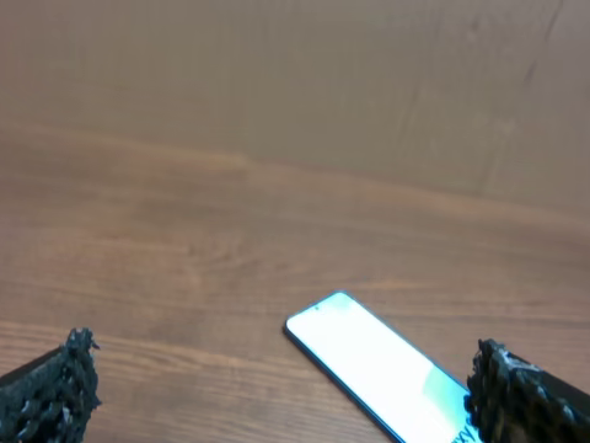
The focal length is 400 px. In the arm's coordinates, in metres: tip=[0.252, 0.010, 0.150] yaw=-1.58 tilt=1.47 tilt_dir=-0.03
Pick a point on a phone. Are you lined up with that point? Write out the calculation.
Phone: at (403, 391)
Going straight down, the gripper lands: below the image
Gap right in the image ≈ 0.114 m
Gap up in the image ≈ 0.114 m
Image right, in the arm's axes = (cos(yaw), sin(yaw)) = (cos(-1.58), sin(-1.58)) = (-0.009, -1.000)
Image up, in the arm's axes = (-sin(yaw), cos(yaw)) = (1.000, -0.009)
Move = gap right × image right + gap up × image up = 0.114 × (-0.009, -1.000) + 0.114 × (1.000, -0.009) = (0.113, -0.115) m
New position = tip + move = (0.252, 0.010) + (0.113, -0.115) = (0.365, -0.105) m
Length of the move = √(0.113² + (-0.115)²) = 0.161 m
Lined up (within 0.02 m)? 0.161 ≥ 0.02, so no
